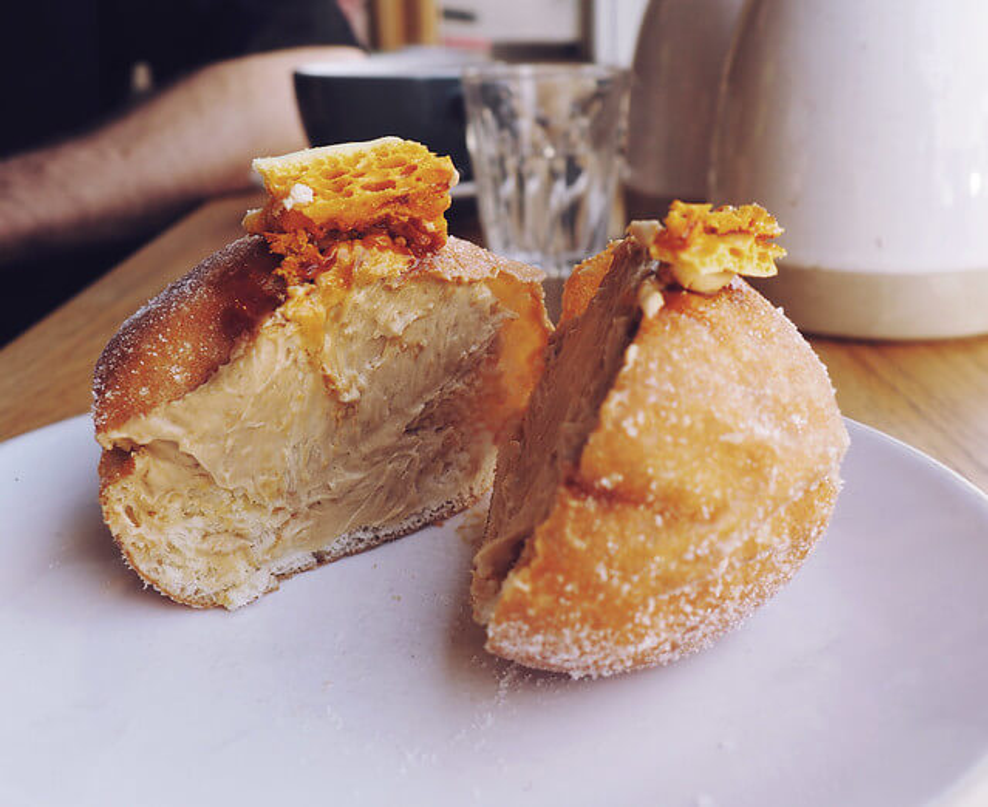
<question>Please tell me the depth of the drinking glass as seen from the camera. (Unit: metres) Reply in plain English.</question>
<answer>The depth is 0.517 m.</answer>
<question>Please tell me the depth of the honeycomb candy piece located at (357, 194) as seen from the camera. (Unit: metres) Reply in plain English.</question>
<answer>The depth is 0.299 m.</answer>
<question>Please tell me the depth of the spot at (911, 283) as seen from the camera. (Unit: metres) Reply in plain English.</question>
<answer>The depth is 0.386 m.</answer>
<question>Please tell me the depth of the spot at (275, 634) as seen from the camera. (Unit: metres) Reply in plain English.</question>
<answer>The depth is 0.295 m.</answer>
